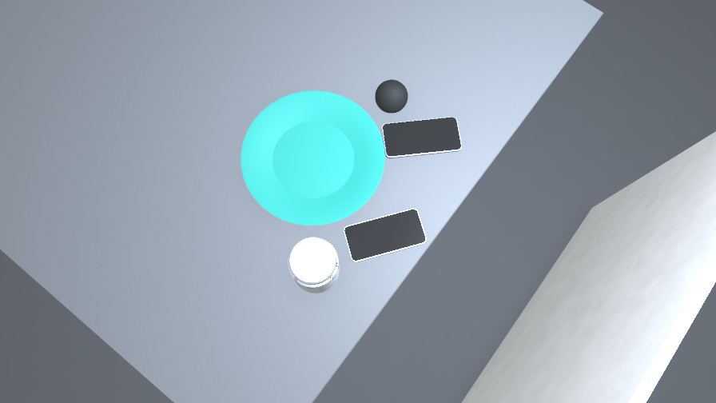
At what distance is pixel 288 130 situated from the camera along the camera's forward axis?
1.031m

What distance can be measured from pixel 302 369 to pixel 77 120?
2.103 feet

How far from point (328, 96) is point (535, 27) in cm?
45.8

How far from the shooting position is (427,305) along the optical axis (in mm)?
1707

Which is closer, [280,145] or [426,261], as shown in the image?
[280,145]

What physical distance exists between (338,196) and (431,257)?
0.830m

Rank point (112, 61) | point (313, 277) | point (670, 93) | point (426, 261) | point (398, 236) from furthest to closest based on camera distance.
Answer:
1. point (670, 93)
2. point (426, 261)
3. point (112, 61)
4. point (398, 236)
5. point (313, 277)

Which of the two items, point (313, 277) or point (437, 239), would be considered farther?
point (437, 239)

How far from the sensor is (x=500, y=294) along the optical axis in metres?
1.720

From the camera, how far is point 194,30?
1094mm

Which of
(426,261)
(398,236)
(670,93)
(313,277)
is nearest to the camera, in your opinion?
(313,277)

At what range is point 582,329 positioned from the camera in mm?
1121

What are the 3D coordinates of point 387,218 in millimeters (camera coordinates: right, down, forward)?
(53, 31, 981)

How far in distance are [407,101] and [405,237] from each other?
0.856 ft

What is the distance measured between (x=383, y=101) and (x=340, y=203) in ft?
0.682

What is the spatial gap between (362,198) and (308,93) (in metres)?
0.235

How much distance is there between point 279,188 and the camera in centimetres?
99.6

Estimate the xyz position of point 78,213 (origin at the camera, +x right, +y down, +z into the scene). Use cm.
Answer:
(-51.3, 2.1, 98.3)

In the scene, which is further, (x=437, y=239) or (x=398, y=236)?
(x=437, y=239)

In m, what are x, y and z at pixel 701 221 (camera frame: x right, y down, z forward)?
(0.606, 0.036, 0.946)

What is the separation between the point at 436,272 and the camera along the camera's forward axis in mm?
1737

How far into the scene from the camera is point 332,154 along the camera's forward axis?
1.019 meters

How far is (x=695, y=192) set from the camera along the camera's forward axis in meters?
1.063
